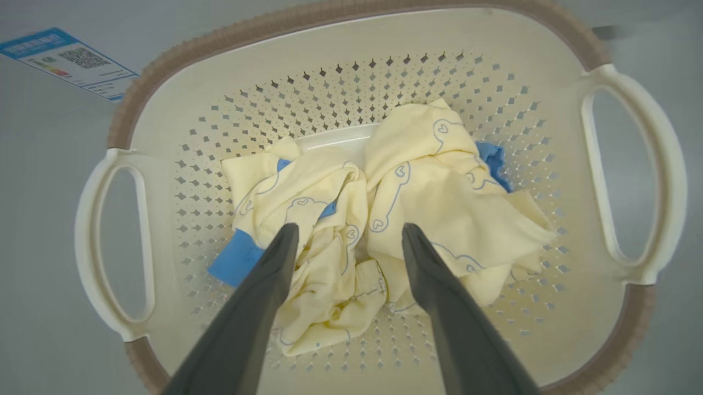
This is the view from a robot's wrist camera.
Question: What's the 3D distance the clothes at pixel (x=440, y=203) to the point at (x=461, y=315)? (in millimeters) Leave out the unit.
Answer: 133

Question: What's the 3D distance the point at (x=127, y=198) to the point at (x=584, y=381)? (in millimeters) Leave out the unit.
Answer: 409

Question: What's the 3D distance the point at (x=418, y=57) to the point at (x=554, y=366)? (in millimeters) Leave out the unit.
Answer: 198

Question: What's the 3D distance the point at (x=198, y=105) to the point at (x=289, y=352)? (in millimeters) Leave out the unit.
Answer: 185

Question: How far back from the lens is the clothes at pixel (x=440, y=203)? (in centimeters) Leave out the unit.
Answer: 19.0

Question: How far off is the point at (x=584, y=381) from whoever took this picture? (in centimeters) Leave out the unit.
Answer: 12.5

